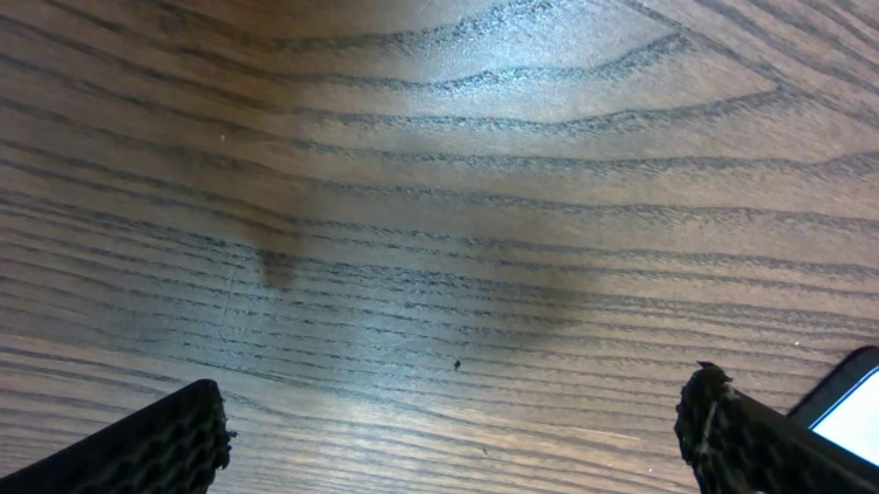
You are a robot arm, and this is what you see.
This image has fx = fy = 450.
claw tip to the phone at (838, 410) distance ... 16.2 cm
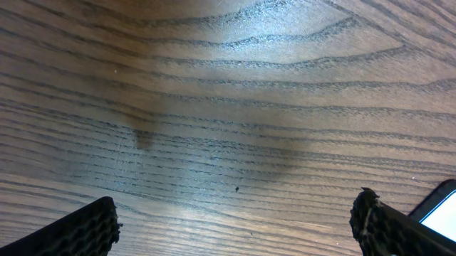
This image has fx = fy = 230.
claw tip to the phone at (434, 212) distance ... 16.2 cm
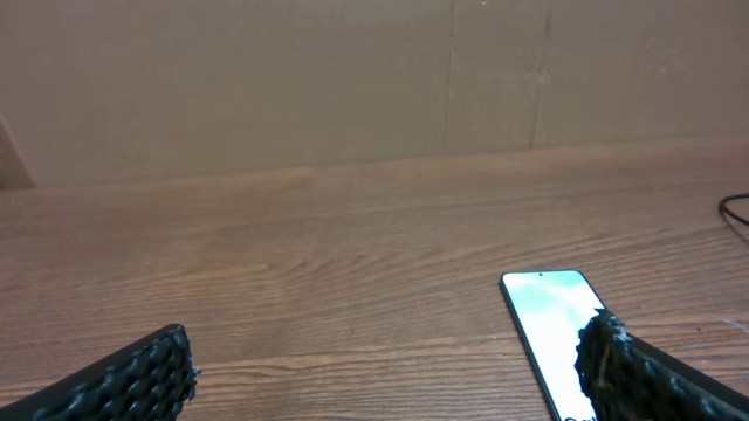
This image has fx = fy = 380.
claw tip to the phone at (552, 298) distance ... 27.6 cm
